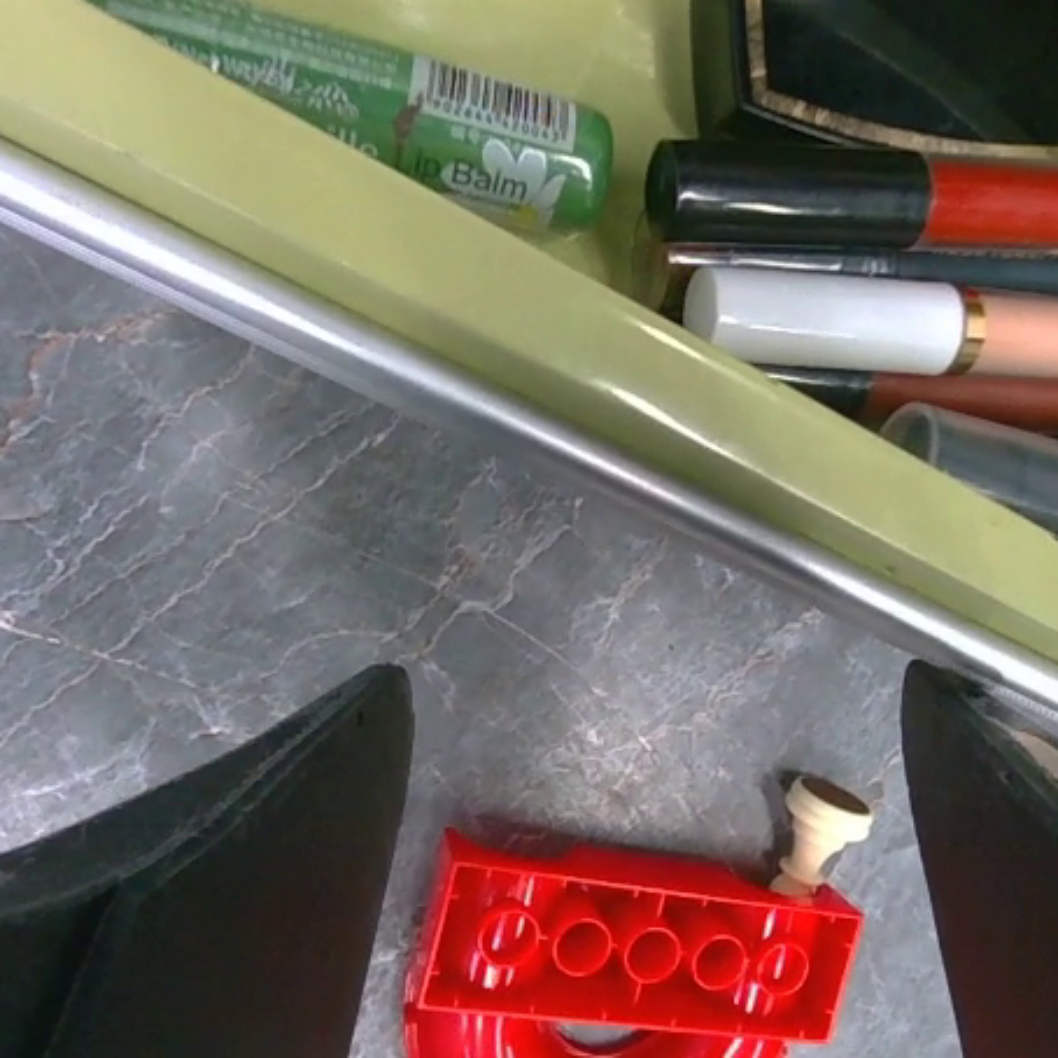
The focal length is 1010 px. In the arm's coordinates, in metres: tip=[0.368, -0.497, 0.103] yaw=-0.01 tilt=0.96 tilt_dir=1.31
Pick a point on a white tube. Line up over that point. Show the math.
White tube: at (777, 315)
Going straight down, the gripper lands at: (535, 657)
Gap right in the image ≈ 0.012 m
Gap up in the image ≈ 0.051 m
Image right, in the arm's axes = (cos(yaw), sin(yaw)) = (cos(-0.01), sin(-0.01)) = (1.000, -0.010)
Image up, in the arm's axes = (-sin(yaw), cos(yaw)) = (0.010, 1.000)
Move = gap right * image right + gap up * image up = 0.012 * (1.000, -0.010) + 0.051 * (0.010, 1.000) = (0.013, 0.051) m
Goal = tip + move = (0.368, -0.497) + (0.013, 0.051) = (0.381, -0.446) m
Length of the move = sqrt(0.013^2 + 0.051^2) = 0.053 m
Lined up already (within 0.02 m)? 0.053 >= 0.02, so no
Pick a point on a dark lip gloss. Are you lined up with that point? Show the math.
Dark lip gloss: at (728, 192)
Going straight down, the gripper lands at: (535, 657)
Gap right in the image ≈ 0.004 m
Gap up in the image ≈ 0.067 m
Image right, in the arm's axes = (cos(yaw), sin(yaw)) = (cos(-0.01), sin(-0.01)) = (1.000, -0.010)
Image up, in the arm's axes = (-sin(yaw), cos(yaw)) = (0.010, 1.000)
Move = gap right * image right + gap up * image up = 0.004 * (1.000, -0.010) + 0.067 * (0.010, 1.000) = (0.005, 0.067) m
Goal = tip + move = (0.368, -0.497) + (0.005, 0.067) = (0.373, -0.430) m
Length of the move = sqrt(0.005^2 + 0.067^2) = 0.067 m
Lined up (within 0.02 m)? 0.067 >= 0.02, so no
